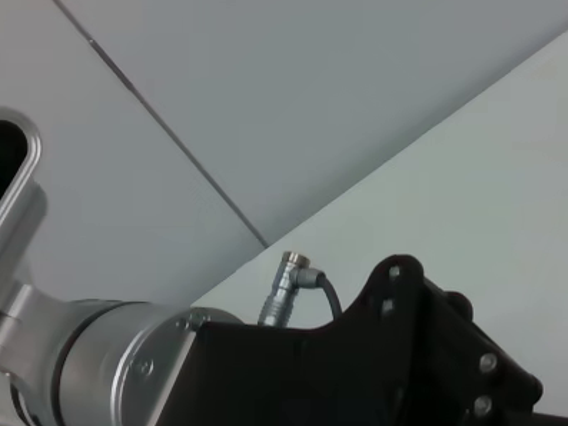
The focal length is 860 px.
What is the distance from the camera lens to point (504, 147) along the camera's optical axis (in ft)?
2.02

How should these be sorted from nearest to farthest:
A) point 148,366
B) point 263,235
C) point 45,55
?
point 148,366 → point 45,55 → point 263,235

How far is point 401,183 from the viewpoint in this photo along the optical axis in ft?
2.16

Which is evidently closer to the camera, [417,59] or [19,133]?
[19,133]

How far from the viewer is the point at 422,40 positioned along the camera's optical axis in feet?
2.15

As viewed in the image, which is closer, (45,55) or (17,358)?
(17,358)

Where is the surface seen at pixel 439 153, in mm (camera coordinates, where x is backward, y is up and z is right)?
(-657, 46, 120)

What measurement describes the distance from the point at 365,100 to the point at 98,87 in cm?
20.0

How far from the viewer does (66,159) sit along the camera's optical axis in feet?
2.03

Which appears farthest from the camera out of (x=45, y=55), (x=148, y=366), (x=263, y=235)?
(x=263, y=235)

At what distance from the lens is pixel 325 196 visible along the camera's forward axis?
69.5 centimetres

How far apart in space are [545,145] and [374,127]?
0.14 meters

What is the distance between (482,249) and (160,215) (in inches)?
9.70

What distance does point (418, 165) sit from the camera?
66.2 cm

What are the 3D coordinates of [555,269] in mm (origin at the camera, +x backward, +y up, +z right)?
(-505, -33, 160)

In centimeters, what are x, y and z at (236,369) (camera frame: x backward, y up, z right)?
(-20.7, -3.7, -1.1)

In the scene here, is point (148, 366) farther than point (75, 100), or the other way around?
point (75, 100)

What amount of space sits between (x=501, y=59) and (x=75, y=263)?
36.7cm

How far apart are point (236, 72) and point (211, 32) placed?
0.116 ft

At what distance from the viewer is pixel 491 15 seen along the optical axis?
2.169 feet

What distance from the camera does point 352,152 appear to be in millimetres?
684

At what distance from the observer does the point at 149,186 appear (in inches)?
25.43

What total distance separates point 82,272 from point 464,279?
0.950 feet
